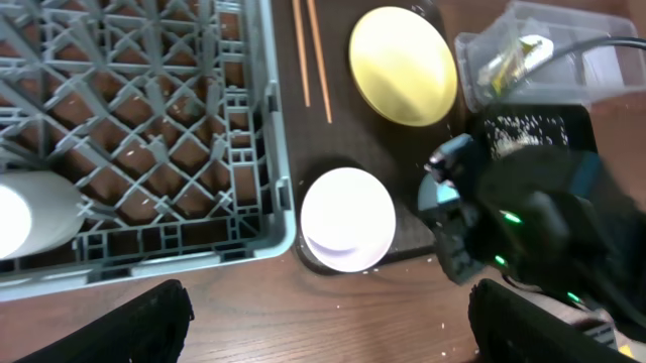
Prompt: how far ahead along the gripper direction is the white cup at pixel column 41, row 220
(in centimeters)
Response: 13.2

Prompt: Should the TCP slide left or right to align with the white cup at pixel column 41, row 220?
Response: left

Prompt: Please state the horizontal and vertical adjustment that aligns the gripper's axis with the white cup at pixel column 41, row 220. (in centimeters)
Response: left by 20.9, down by 5.9

